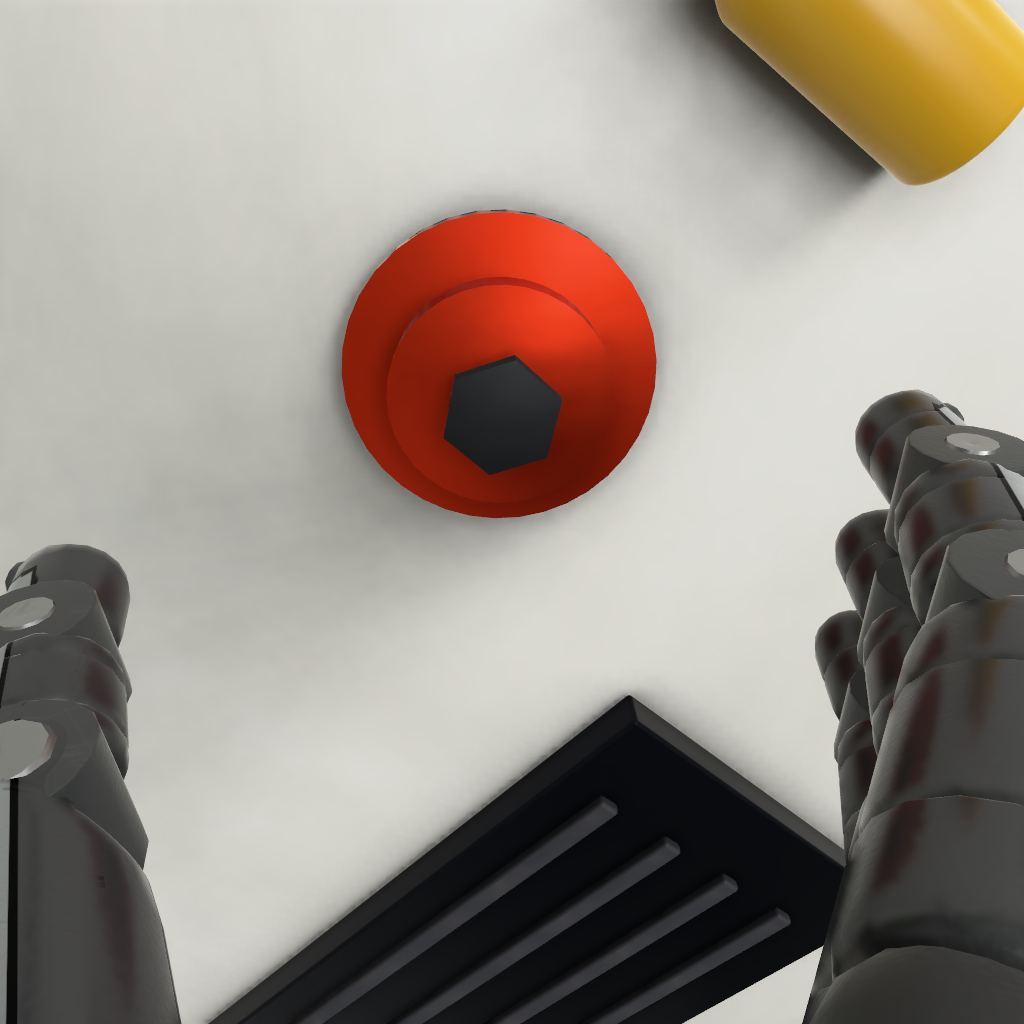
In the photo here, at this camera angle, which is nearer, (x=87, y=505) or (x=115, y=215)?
(x=115, y=215)

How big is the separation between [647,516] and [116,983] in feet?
0.758

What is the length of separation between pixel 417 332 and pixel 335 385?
5.1 cm

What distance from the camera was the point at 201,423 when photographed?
249 mm

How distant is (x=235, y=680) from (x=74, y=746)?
23.6 cm

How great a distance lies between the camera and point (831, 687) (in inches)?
5.26

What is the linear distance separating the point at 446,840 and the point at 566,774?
0.084m

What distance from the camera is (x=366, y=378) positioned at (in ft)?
0.764

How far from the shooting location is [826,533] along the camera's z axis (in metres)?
0.279

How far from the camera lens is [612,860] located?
1.127 feet

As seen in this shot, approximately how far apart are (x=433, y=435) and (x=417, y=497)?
0.051 metres

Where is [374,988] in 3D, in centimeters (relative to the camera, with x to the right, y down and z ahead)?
(-7.5, 26.1, 39.0)

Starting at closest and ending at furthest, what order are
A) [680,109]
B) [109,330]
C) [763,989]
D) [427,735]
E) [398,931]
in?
[680,109], [109,330], [427,735], [398,931], [763,989]

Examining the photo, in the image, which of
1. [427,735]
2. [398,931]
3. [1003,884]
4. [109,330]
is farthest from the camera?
[398,931]

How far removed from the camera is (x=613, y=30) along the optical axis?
0.650 feet

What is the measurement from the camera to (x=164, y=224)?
0.218 meters

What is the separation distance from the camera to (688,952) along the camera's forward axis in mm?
383

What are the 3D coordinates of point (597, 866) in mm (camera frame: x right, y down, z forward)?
(41, 172, 345)

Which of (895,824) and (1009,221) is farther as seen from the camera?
(1009,221)

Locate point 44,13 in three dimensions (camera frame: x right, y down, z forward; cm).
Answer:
(-12.6, -13.5, 19.2)

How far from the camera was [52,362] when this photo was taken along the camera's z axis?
23.8 centimetres

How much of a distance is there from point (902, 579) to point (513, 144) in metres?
0.167
